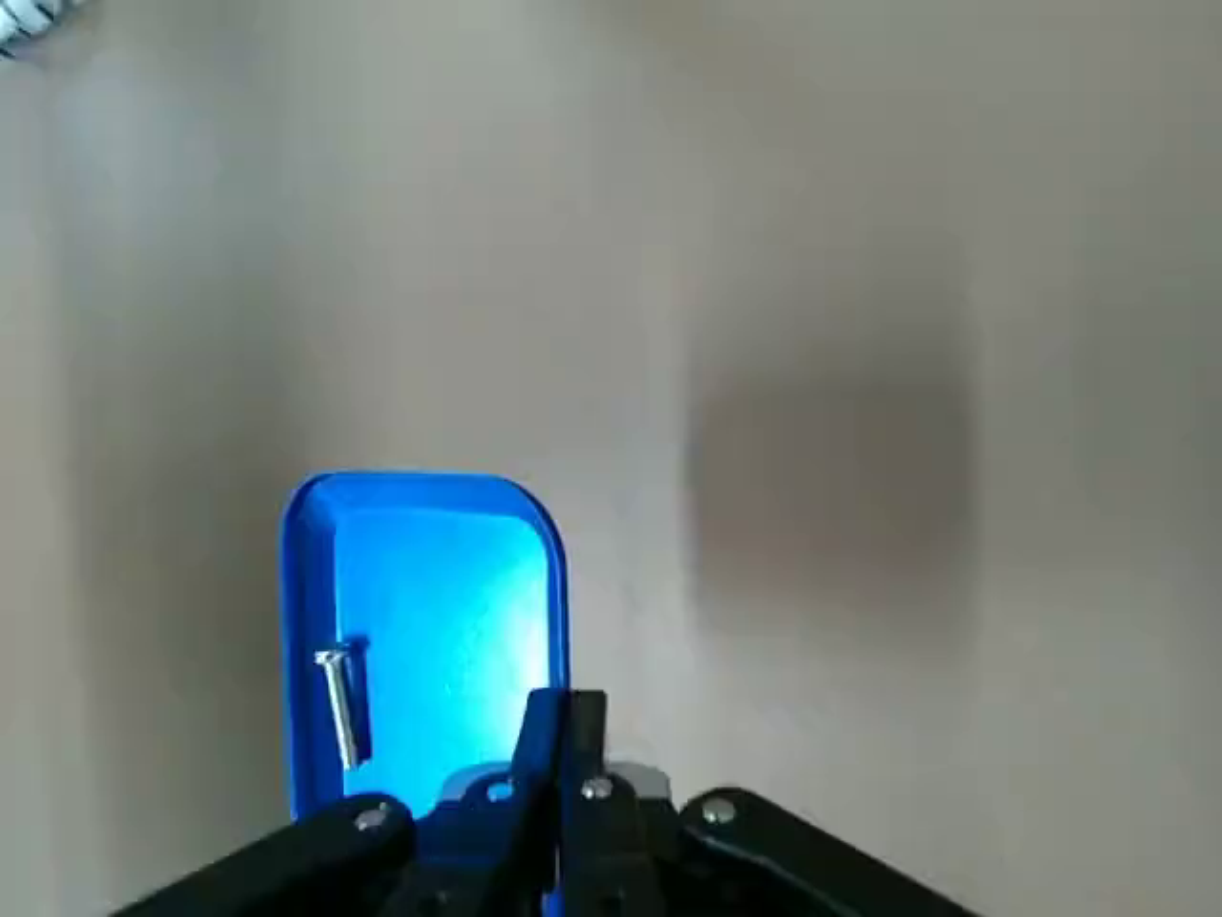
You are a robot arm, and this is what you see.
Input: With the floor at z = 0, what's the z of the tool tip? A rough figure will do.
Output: I'd estimate 112 mm.
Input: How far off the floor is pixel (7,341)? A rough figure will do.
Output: Its height is 21 mm.
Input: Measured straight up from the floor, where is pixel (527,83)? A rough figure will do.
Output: Its height is 0 mm.
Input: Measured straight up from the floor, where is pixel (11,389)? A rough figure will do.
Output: Its height is 21 mm.
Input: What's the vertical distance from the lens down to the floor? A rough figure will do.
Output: It's 237 mm up.
